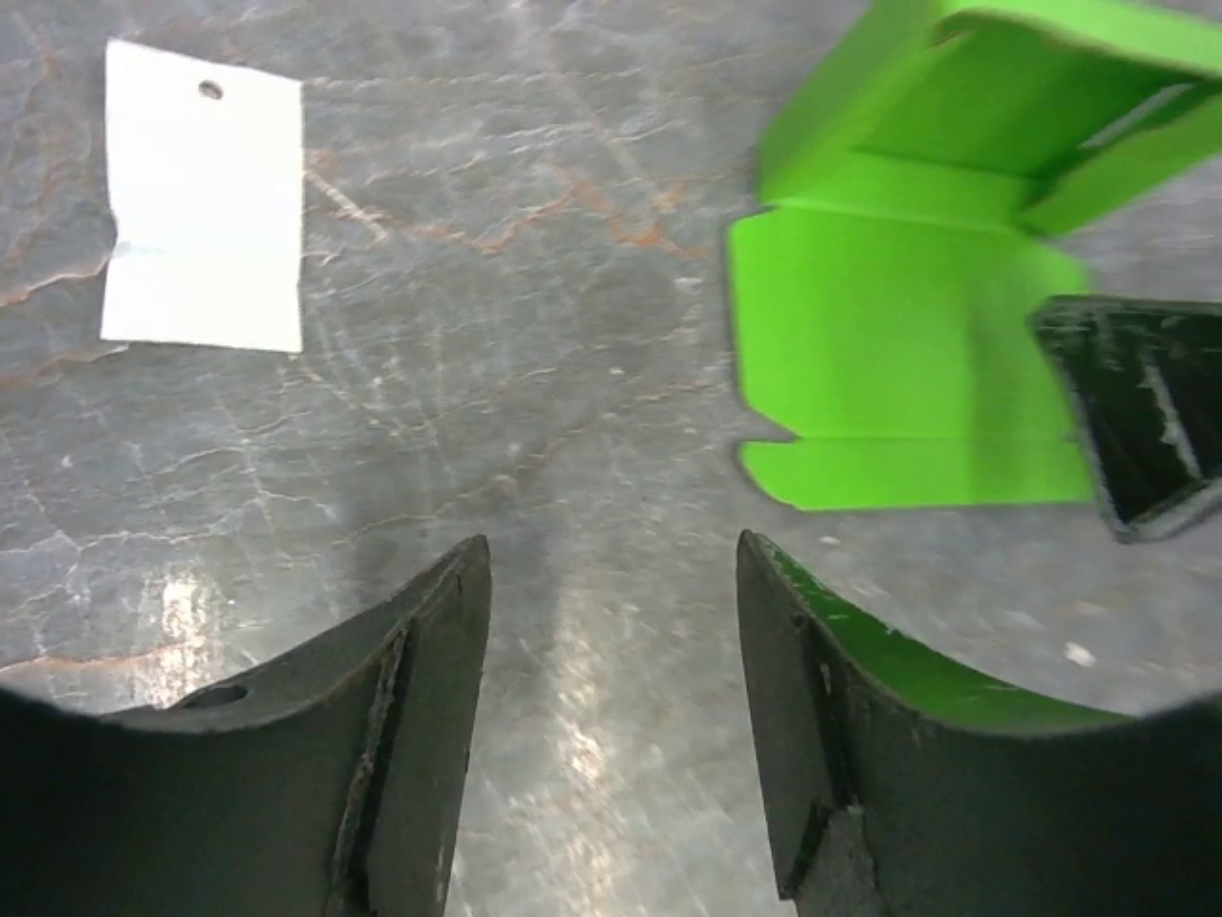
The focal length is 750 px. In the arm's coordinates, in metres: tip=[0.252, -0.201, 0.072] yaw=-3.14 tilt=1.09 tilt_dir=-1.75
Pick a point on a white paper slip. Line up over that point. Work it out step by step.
White paper slip: at (201, 134)
Spot straight below the gripper: (539, 572)
Gap right in the image ≈ -0.093 m
Gap up in the image ≈ 0.111 m
Image right, in the arm's axes = (cos(yaw), sin(yaw)) = (cos(-3.14), sin(-3.14)) = (-1.000, -0.002)
Image up, in the arm's axes = (-sin(yaw), cos(yaw)) = (0.002, -1.000)
Move = gap right × image right + gap up × image up = -0.093 × (-1.000, -0.002) + 0.111 × (0.002, -1.000) = (0.093, -0.111) m
New position = tip + move = (0.252, -0.201) + (0.093, -0.111) = (0.345, -0.312) m
Distance to move = √(0.093² + (-0.111)²) = 0.145 m
Lined up to begin with (within 0.02 m)? 0.145 ≥ 0.02, so no
